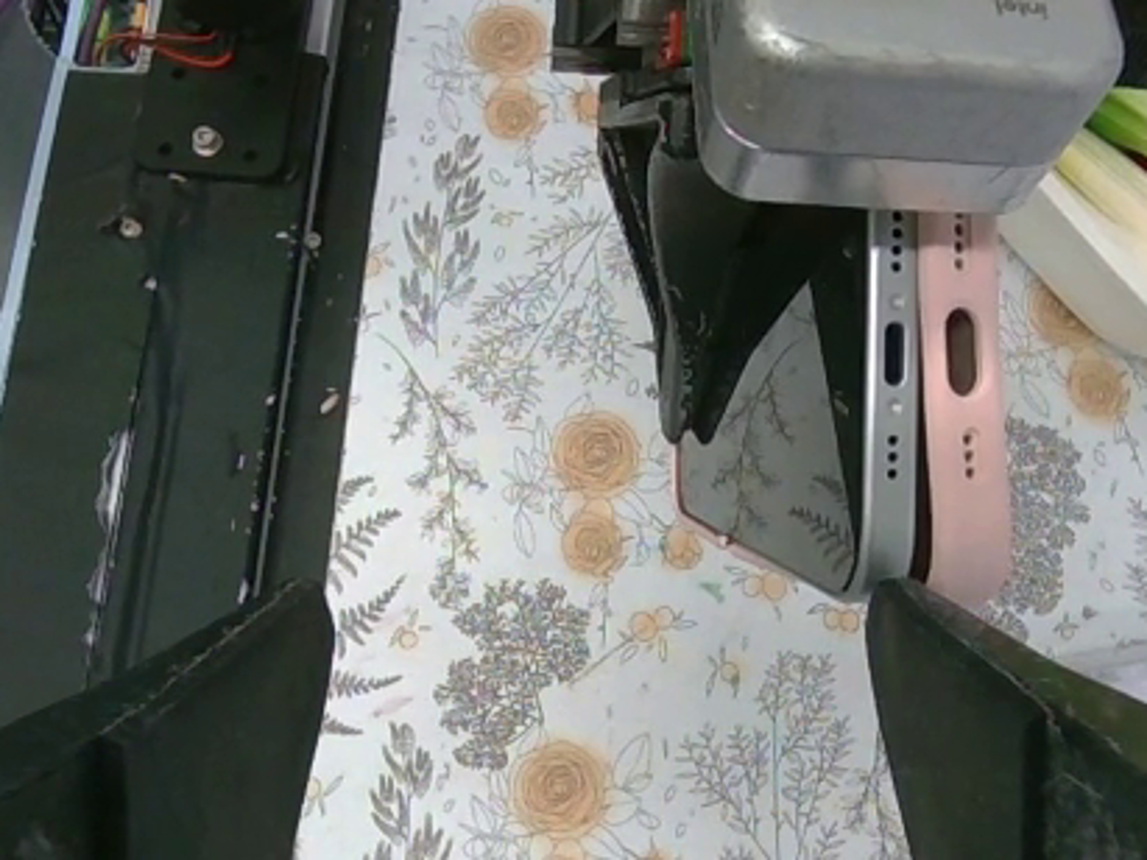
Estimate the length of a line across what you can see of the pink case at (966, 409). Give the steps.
Physical span ≈ 1.0 cm
Edge pixels: (924, 410), (999, 409)
Span in pixels = √((999 − 924)² + (410 − 409)²) = 75 px
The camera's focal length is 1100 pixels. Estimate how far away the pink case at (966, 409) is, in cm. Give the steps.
Depth = focal length × physical span ÷ span in pixels = 1100 × 1.0 ÷ 75 = 14.7 cm
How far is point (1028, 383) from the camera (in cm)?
51.3
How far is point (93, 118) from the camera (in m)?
0.519
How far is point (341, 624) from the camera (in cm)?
47.4
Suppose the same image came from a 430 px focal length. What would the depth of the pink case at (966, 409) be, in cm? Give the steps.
Depth = focal length × physical span ÷ span in pixels = 430 × 1.0 ÷ 75 = 5.7 cm
